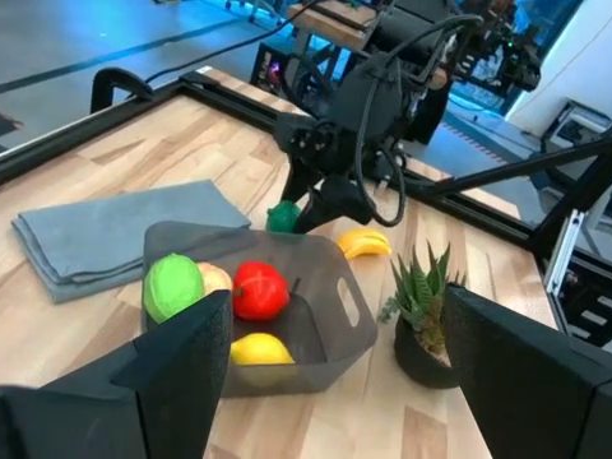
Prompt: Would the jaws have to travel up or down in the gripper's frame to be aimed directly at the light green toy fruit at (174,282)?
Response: down

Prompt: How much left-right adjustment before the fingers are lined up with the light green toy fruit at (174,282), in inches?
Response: 4.3 in to the left

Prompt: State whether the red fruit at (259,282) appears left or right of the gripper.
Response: left

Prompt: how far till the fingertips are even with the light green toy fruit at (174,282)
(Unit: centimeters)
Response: 19.9 cm

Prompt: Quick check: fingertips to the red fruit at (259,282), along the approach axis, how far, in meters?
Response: 0.262 m

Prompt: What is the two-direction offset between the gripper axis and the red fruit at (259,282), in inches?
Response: 1.8 in to the left; 4.9 in down

